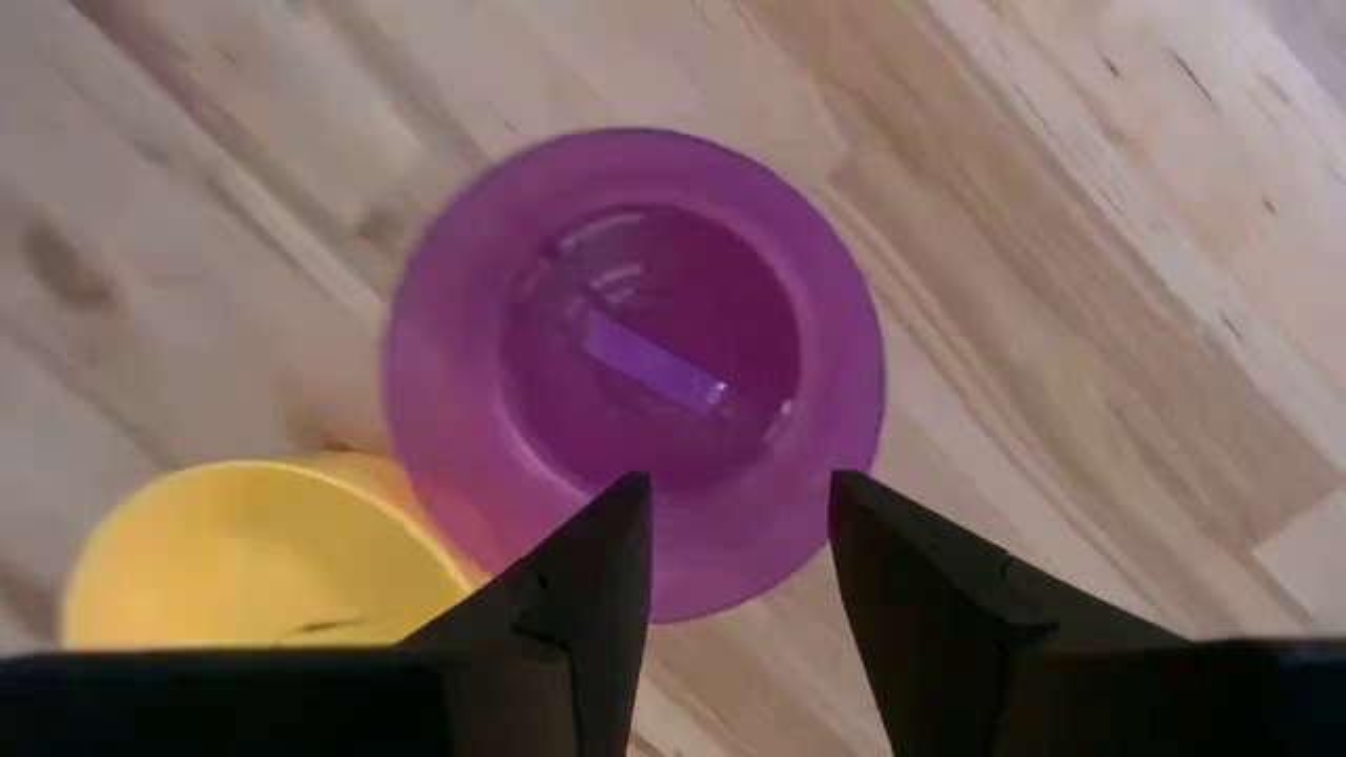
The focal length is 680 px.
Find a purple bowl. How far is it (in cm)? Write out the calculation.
Location: (631, 358)
Edges: (396, 296), (876, 438)
Apparent size = sqrt((876 - 396)^2 + (438 - 296)^2) = 501 px
Real size ≈ 15.2 cm
Distance = focal length * real size / apparent size = 680 * 15.2 / 501 = 20.6 cm
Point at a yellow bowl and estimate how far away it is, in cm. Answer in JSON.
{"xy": [232, 558], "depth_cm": 21.4}
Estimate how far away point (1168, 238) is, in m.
0.192
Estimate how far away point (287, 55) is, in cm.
19.4
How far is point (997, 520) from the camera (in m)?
0.211
